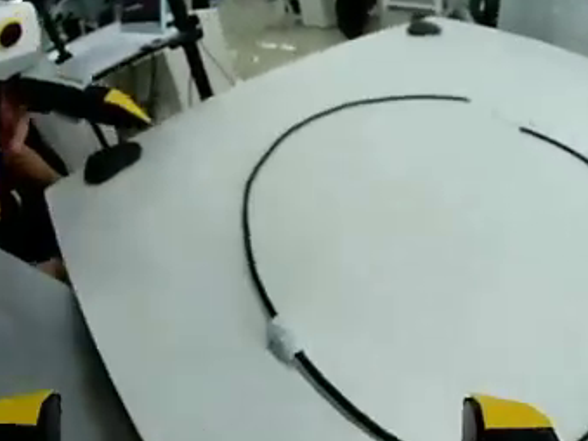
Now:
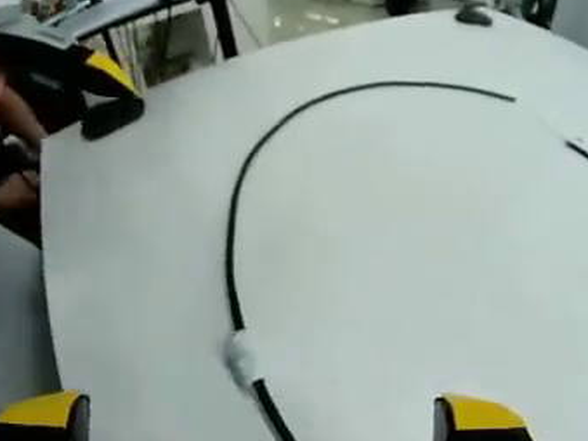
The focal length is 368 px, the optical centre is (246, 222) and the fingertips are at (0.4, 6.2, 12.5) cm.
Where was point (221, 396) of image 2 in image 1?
[265, 372]
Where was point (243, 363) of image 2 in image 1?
[283, 339]
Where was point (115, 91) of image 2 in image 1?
[133, 124]
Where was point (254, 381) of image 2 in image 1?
[295, 353]
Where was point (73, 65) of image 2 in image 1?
[92, 103]
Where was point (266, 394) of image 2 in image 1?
[308, 362]
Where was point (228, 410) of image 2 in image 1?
[273, 383]
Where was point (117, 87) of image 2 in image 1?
[134, 120]
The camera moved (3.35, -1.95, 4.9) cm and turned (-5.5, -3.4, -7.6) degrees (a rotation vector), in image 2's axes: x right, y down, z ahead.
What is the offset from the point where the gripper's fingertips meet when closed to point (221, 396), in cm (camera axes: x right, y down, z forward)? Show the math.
Match in image 1: (265, 372)
Lens distortion: noticeable, but triangulation still works here
Without the rotation = (265, 372) rotated by (5.5, 3.4, 7.6) degrees = (269, 335)
Shift in y = 335 - 396 = -61 px
Pixels from centre = 335 - 222 = 113 px
Depth = (focal length * move down - pixels from centre * move ahead) / shift = (368 * (-1.95) - 113 * 4.9) / (-61) = (-717.6 - 553.7) / (-61) = -1271.3 / (-61) = 20.8 cm
Right of the camera ~ -1.6 cm
Down from the camera ~ 10.7 cm
Offset = (right, down, depth) - fingertips = (-1.6, 10.7, 20.8) - (0.4, 6.2, 12.5) = (-2.0, 4.5, 8.3) cm
Between the fingers? no
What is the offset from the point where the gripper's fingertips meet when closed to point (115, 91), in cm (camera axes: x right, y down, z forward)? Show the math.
Match in image 1: (133, 124)
Lens distortion: too large to triangulate
Estimated depth ~ 26.7 cm
Right of the camera ~ -10.5 cm
Down from the camera ~ -10.5 cm
Offset = (right, down, depth) - fingertips = (-10.5, -10.5, 26.7) - (0.4, 6.2, 12.5) = (-10.9, -16.7, 14.2) cm
Between the fingers? no
